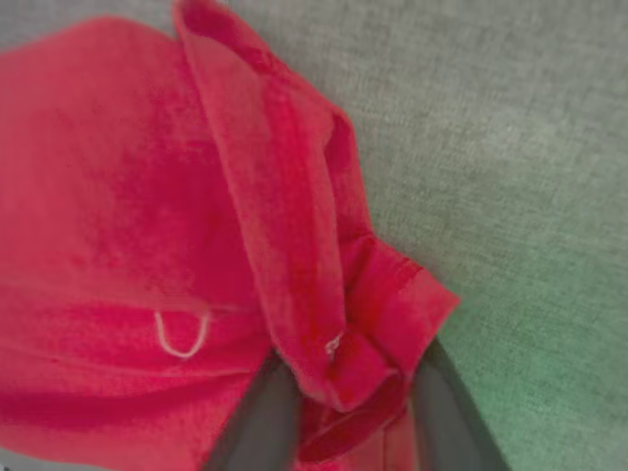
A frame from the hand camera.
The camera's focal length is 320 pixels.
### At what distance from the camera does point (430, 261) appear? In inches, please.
Around 3 inches

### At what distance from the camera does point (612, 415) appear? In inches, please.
Around 3 inches

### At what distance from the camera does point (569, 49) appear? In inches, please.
Around 2 inches

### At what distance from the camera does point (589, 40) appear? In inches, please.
Around 2 inches

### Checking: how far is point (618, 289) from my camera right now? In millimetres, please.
Around 64 millimetres

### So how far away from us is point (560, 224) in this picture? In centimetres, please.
Around 6 centimetres

